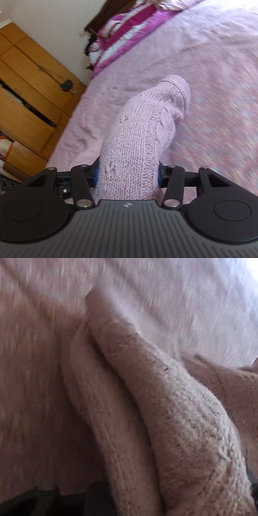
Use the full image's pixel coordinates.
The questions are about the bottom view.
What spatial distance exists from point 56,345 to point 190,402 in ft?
0.481

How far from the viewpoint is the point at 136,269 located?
0.362 m

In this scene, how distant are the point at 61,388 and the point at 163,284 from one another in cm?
22.9

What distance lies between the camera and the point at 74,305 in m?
0.262

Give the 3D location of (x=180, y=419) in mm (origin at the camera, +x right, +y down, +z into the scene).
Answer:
(16, 10, 101)

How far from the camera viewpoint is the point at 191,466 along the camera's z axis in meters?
0.093

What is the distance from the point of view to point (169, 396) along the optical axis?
0.105m

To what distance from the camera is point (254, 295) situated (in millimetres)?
689

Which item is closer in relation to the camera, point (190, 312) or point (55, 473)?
point (55, 473)

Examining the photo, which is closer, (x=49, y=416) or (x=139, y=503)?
(x=139, y=503)

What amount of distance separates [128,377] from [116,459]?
1.21 inches

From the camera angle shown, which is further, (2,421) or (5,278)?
(5,278)

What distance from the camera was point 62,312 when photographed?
249mm

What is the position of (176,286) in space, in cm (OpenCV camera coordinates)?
(6.0, -13.2, 40.6)

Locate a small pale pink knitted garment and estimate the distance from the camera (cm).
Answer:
(187, 424), 10.0 cm

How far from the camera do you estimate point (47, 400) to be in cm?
20.1

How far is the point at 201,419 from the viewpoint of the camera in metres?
0.103

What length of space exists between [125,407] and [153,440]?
0.69 inches
